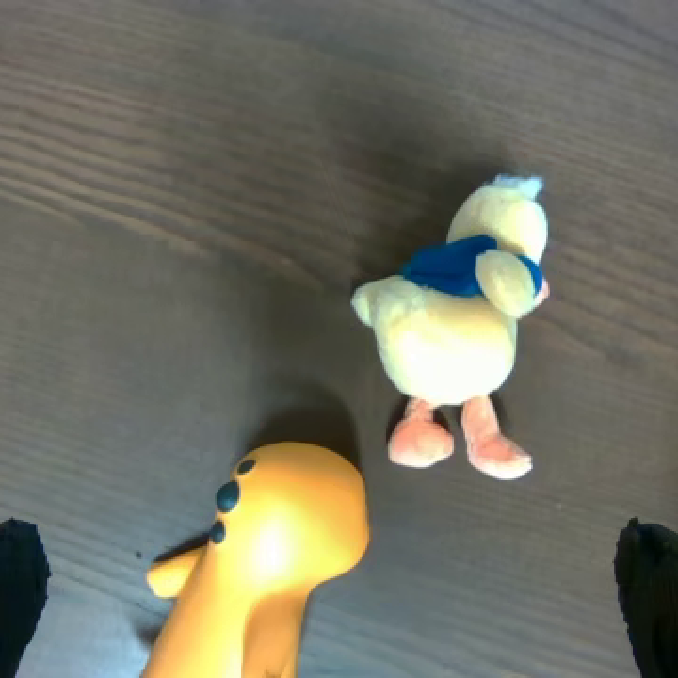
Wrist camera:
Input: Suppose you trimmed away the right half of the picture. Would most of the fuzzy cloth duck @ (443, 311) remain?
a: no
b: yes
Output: a
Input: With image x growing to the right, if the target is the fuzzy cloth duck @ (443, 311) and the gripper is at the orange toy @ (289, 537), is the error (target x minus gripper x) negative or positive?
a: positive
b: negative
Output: a
